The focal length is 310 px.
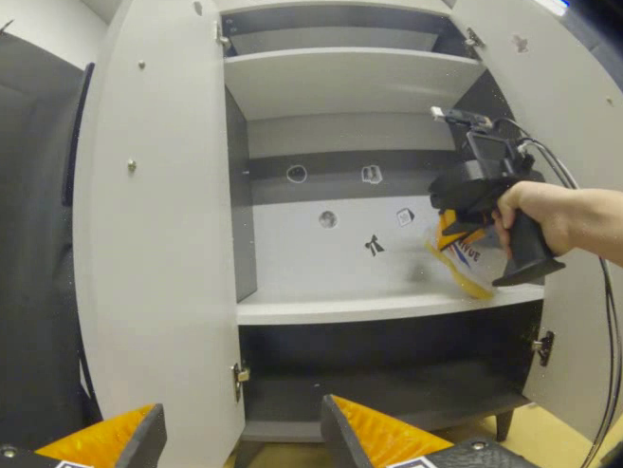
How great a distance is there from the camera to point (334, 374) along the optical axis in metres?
0.55

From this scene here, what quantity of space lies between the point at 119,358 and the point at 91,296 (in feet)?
0.15

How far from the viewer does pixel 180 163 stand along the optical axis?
9.72 inches

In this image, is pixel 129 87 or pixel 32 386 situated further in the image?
pixel 32 386

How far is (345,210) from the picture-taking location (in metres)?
0.65

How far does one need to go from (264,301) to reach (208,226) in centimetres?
24.1

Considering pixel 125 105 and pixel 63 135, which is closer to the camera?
pixel 125 105

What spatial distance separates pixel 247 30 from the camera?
52.2cm

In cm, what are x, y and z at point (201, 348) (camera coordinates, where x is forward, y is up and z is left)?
(25.0, -12.2, 9.8)

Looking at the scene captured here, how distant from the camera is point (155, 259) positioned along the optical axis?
7.54 inches

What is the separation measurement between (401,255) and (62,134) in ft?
3.81

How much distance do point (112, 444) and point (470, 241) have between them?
0.45 meters

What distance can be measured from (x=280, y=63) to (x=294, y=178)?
0.926ft

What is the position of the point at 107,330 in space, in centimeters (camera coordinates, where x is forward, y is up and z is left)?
(12.6, -5.9, 10.6)

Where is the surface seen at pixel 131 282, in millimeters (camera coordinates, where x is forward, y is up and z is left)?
(158, -33, 108)

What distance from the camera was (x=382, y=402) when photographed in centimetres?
40.8

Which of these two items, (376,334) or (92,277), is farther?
(376,334)

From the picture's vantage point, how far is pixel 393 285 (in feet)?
2.10

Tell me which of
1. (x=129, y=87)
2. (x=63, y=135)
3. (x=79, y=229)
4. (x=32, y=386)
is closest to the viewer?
(x=79, y=229)

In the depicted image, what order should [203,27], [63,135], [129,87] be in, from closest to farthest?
[129,87]
[203,27]
[63,135]

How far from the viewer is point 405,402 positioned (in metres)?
0.40

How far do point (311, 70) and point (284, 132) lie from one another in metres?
0.20

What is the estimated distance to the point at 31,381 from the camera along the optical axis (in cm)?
50.4
